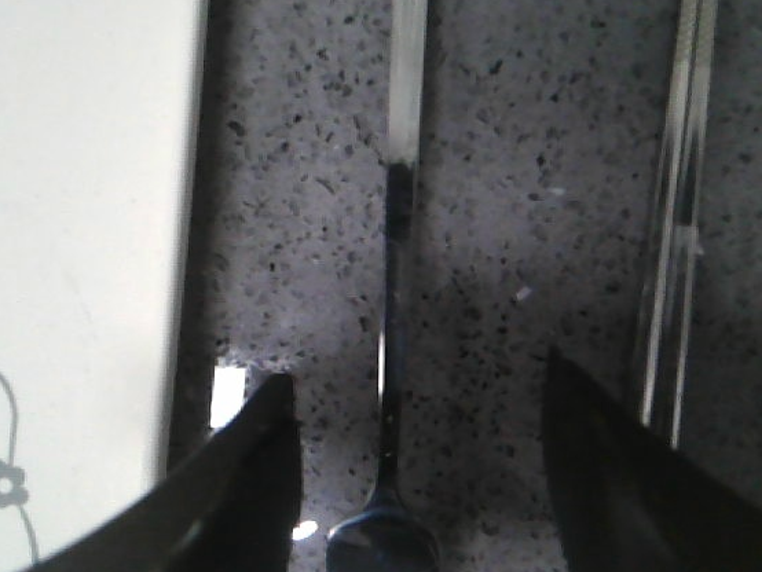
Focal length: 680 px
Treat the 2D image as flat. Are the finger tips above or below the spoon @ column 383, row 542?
above

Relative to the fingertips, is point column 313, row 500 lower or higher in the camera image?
lower

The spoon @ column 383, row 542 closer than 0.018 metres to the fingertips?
no

